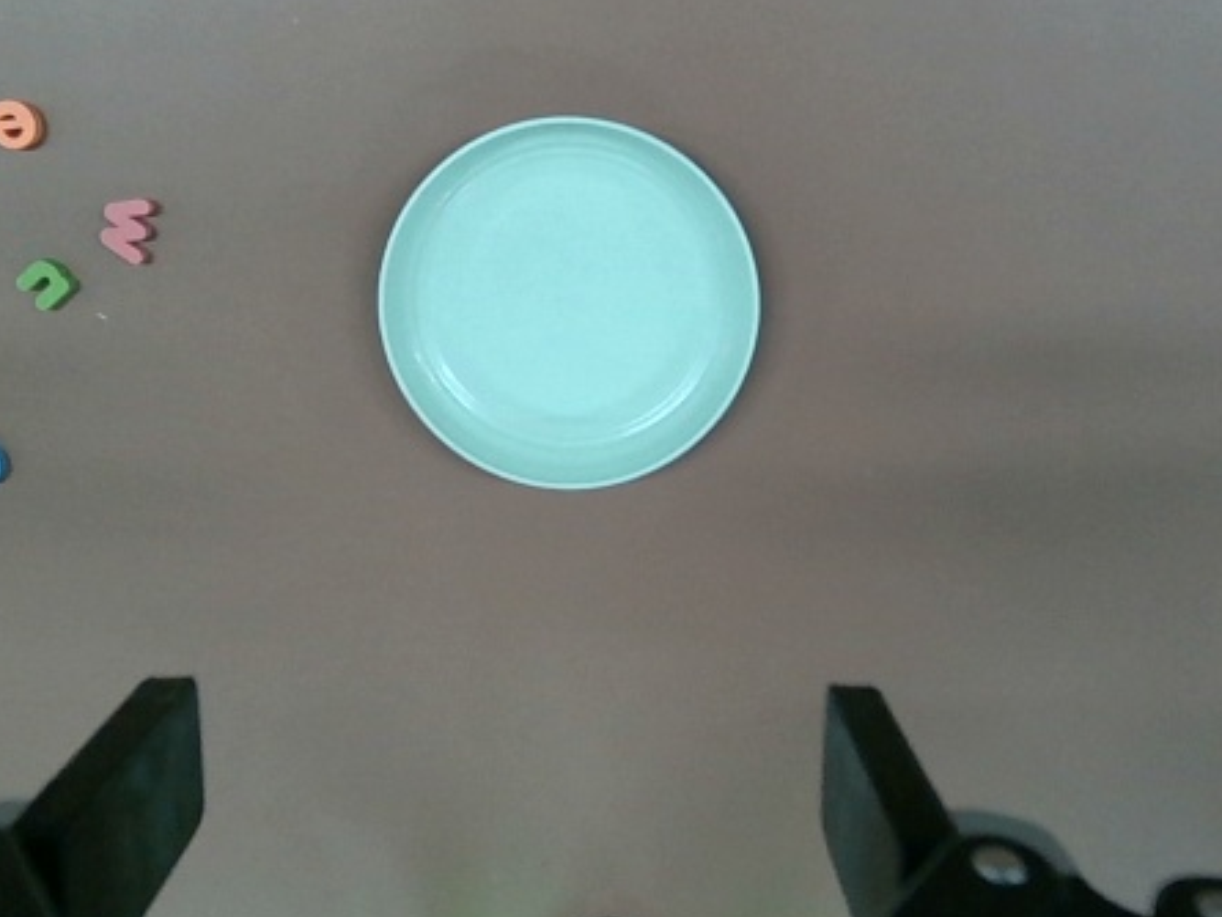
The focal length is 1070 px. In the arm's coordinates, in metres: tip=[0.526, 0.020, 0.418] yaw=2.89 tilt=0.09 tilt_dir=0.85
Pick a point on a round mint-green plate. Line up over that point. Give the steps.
Round mint-green plate: at (569, 297)
Going straight down, the gripper lands at: (594, 284)
Error right in the picture ≈ -0.013 m
Error up in the picture ≈ -0.006 m
Picture right, in the arm's axes = (cos(yaw), sin(yaw)) = (cos(2.89), sin(2.89)) = (-0.969, 0.249)
Picture up, in the arm's axes = (-sin(yaw), cos(yaw)) = (-0.249, -0.969)
Move = error right × picture right + error up × picture up = -0.013 × (-0.969, 0.249) + (-0.006) × (-0.249, -0.969) = (0.014, 0.003) m
Goal = tip + move = (0.526, 0.020) + (0.014, 0.003) = (0.540, 0.023) m
Length of the move = √(0.014² + 0.003²) = 0.014 m
Already lined up (within 0.02 m)? 0.014 < 0.02, so yes
